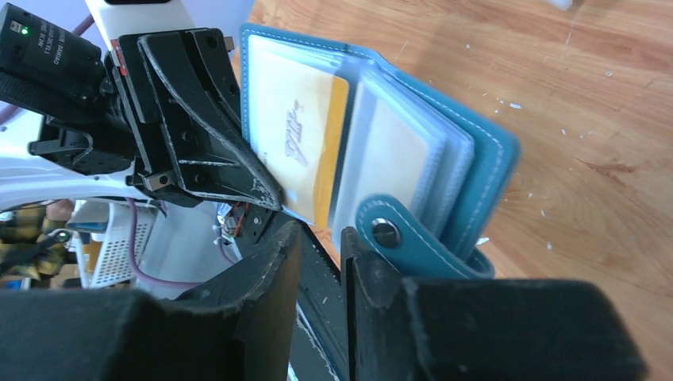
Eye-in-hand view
**how far away is the spot at pixel (109, 235) from the camera in this shot
In cm, please. Roughly is fine. Format: JSON**
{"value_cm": 74}

**What's the camera depth reading for the spot at pixel (527, 147)? In cm, please. Roughly is fine. Format: JSON**
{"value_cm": 23}

**What's the 3D distance the spot at pixel (266, 235) to the spot at pixel (527, 147)? In cm, please. Roughly is fine. Format: JSON**
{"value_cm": 33}

**i need the depth for the spot at pixel (347, 136)
In cm, please. Roughly is fine. Format: JSON**
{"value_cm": 15}

**The spot at pixel (380, 117) is how far from the camera? In cm, please. Roughly is fine. Format: JSON**
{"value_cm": 13}

**Say the depth of the spot at pixel (621, 48). In cm, please. Roughly is fine. Format: JSON**
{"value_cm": 20}

